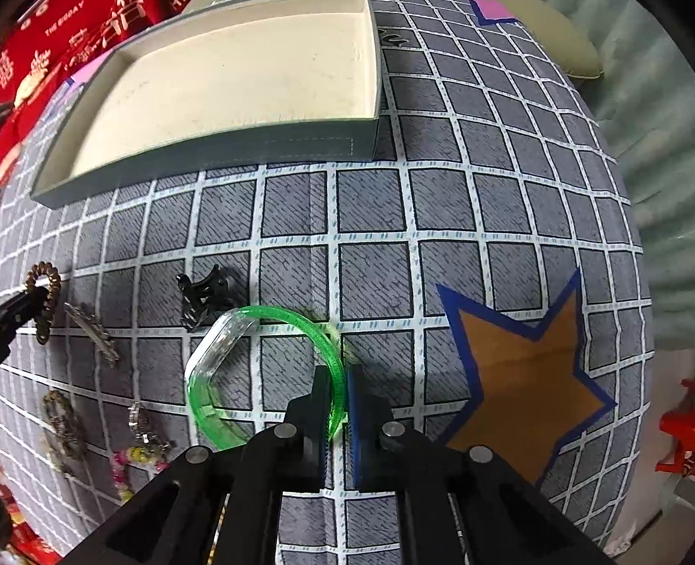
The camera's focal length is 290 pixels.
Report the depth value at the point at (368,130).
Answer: 12.4 cm
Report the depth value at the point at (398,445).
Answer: 6.9 cm
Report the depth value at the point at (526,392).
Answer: 13.4 cm
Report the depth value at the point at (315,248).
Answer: 15.0 cm
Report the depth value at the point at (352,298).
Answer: 14.5 cm
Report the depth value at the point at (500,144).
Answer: 16.2 cm
